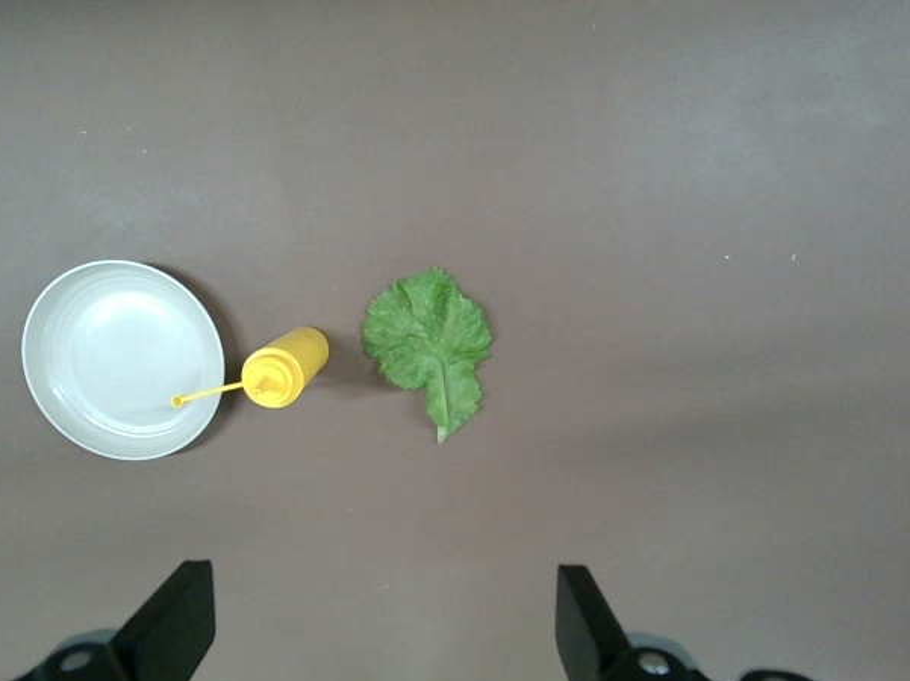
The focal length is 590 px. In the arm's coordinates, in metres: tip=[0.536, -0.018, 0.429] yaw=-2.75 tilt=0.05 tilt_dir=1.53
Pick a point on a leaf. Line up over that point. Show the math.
Leaf: at (429, 341)
Spot straight below the gripper: (421, 361)
Offset right in the picture ≈ 0.007 m
Offset up in the picture ≈ 0.019 m
Picture right, in the arm's axes = (cos(yaw), sin(yaw)) = (cos(-2.75), sin(-2.75)) = (-0.924, -0.382)
Picture up, in the arm's axes = (-sin(yaw), cos(yaw)) = (0.382, -0.924)
Move = offset right × picture right + offset up × picture up = 0.007 × (-0.924, -0.382) + 0.019 × (0.382, -0.924) = (0.001, -0.020) m
Goal = tip + move = (0.536, -0.018) + (0.001, -0.020) = (0.537, -0.038) m
Distance to move = √(0.001² + (-0.020)²) = 0.02002 m
Lined up before moving (within 0.02 m)? 0.02002 ≥ 0.02, so no
